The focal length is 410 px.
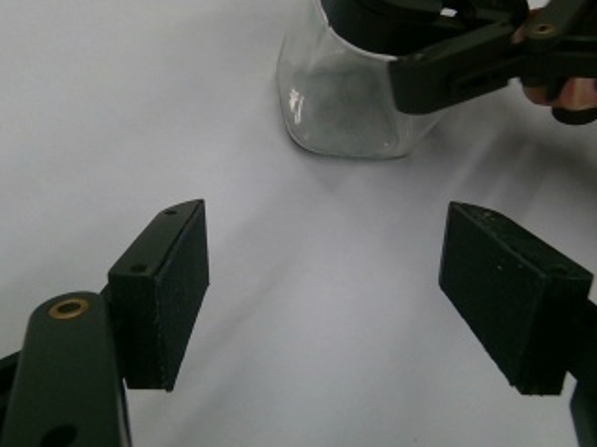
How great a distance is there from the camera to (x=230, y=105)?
0.667ft

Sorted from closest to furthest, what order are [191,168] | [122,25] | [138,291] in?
[138,291], [191,168], [122,25]

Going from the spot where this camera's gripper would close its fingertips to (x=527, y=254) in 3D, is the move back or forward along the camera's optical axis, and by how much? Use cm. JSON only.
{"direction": "back", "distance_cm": 3.2}

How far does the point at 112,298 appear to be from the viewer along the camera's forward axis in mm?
69

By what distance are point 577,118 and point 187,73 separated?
0.21m

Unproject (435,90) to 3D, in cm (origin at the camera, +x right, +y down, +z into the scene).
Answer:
(5.4, -5.3, 16.1)

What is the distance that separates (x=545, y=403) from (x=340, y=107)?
0.514 ft

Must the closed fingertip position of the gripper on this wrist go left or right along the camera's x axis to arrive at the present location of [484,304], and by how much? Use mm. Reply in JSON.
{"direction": "right", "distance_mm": 34}

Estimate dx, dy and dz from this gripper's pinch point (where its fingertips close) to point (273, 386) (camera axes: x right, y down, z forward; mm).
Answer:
(-15, 57, 34)

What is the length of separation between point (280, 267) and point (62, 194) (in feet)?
0.30

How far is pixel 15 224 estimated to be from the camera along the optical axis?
148mm

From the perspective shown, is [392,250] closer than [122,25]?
Yes

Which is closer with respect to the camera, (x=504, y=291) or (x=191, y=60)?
(x=504, y=291)

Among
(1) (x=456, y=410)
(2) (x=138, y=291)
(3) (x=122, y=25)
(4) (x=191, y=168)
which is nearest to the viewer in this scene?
(2) (x=138, y=291)

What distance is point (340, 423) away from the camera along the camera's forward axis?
145 mm

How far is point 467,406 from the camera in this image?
16.1cm

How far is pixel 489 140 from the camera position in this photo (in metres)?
0.24

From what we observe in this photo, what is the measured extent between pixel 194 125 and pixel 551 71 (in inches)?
5.99

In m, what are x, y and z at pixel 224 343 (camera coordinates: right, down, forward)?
(-0.027, 0.044, 0.148)

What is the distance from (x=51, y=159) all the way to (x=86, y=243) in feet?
0.14

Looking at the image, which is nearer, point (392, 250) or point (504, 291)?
point (504, 291)

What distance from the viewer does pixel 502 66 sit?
0.516 feet

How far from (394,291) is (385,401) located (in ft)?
0.15

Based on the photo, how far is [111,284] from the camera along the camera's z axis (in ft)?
0.22

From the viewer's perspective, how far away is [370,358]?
0.16 metres

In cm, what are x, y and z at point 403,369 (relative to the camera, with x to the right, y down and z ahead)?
(4.2, 5.8, 16.1)

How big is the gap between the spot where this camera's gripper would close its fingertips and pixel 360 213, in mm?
84
